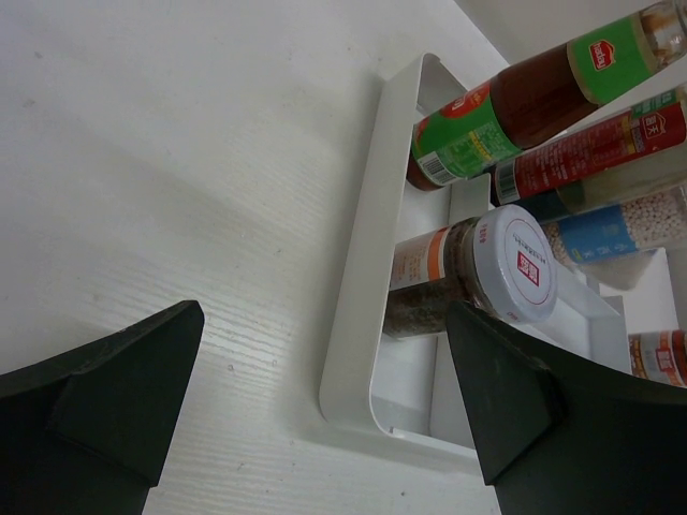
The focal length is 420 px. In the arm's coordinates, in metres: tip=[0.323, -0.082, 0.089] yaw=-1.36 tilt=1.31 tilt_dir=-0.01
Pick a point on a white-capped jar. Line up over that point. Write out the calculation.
White-capped jar: at (488, 274)
Spot straight below the gripper: (227, 339)
Error right in the picture ~ 0.085 m
Error up in the picture ~ 0.027 m
Picture right, in the arm's axes = (cos(yaw), sin(yaw)) = (cos(-1.36), sin(-1.36)) = (0.209, -0.978)
Picture up, in the arm's axes = (-sin(yaw), cos(yaw)) = (0.978, 0.209)
Move = error right * picture right + error up * picture up = 0.085 * (0.209, -0.978) + 0.027 * (0.978, 0.209) = (0.044, -0.077) m
Goal = tip + move = (0.323, -0.082) + (0.044, -0.077) = (0.367, -0.159) m
Distance to move = sqrt(0.044**2 + (-0.077)**2) = 0.089 m
Lined up to begin with (within 0.02 m)? 0.089 >= 0.02, so no
